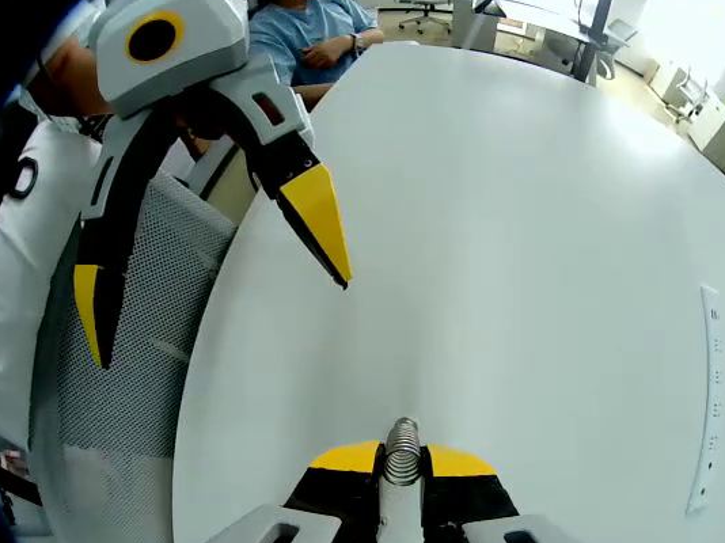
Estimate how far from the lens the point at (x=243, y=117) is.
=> I'd estimate 0.105 m.
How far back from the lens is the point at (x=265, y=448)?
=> 0.189 m from the camera.
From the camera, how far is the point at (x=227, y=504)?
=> Maybe 0.170 m.
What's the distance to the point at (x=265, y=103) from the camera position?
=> Roughly 0.110 m.
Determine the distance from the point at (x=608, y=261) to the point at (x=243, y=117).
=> Estimated: 0.314 m.
